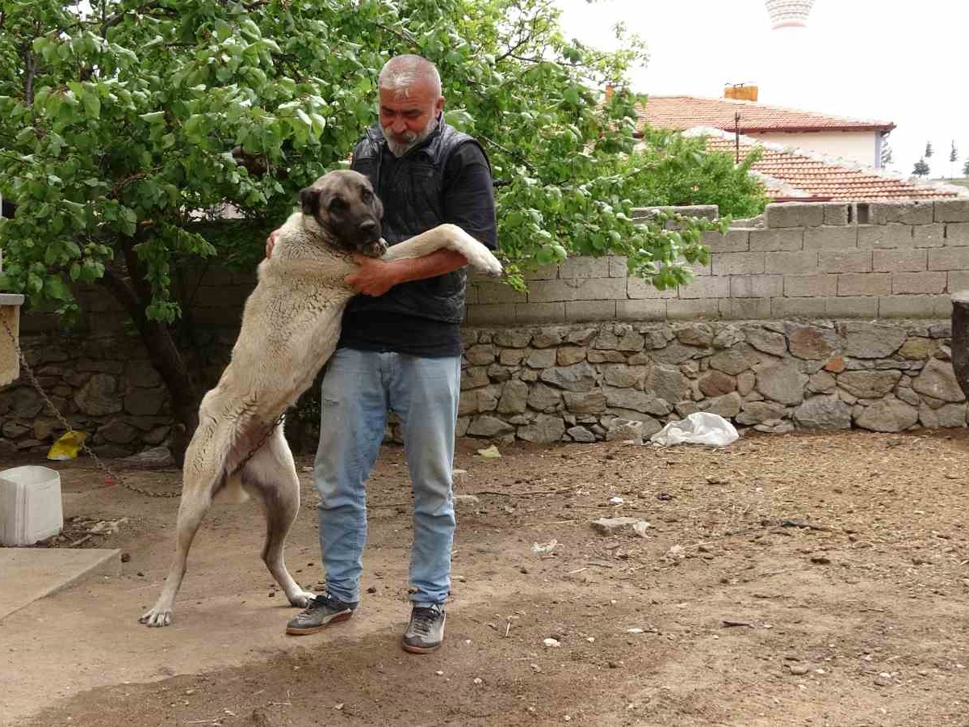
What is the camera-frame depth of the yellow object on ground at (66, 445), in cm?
910.9
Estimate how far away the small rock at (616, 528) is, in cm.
591.4
